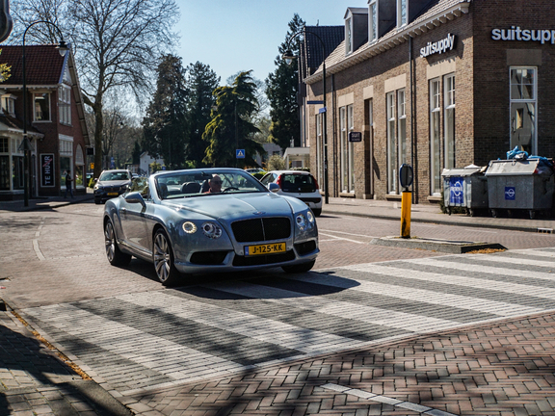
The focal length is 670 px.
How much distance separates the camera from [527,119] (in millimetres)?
22266

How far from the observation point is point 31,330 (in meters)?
6.20

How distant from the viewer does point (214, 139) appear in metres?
71.9

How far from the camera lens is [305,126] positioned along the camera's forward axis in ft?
198

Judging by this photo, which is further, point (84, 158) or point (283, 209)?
point (84, 158)

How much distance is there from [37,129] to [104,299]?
130 ft

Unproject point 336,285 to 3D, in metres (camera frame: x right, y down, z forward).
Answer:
(0.71, 0.93, 8.09)

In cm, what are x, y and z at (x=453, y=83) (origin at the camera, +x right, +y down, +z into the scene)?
(622, -442, 2384)

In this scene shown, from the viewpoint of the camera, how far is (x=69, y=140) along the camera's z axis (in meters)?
48.0

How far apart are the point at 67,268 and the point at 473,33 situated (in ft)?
53.4

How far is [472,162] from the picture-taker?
72.5 feet

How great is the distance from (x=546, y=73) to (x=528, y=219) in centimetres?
630

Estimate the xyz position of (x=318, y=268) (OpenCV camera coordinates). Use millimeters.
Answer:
(587, 864, 9664)

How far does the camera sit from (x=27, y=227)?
19438 millimetres

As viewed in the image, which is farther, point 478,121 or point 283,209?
point 478,121

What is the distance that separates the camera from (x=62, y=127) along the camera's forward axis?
46125 millimetres

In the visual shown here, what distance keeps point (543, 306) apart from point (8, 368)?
487 centimetres

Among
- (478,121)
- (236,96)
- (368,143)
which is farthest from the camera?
(236,96)

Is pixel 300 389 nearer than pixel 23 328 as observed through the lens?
Yes

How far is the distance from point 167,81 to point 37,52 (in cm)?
1019

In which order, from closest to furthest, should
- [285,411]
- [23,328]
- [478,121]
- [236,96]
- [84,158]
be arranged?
[285,411], [23,328], [478,121], [84,158], [236,96]

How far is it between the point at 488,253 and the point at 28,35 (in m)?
42.3

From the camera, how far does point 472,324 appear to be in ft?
19.3
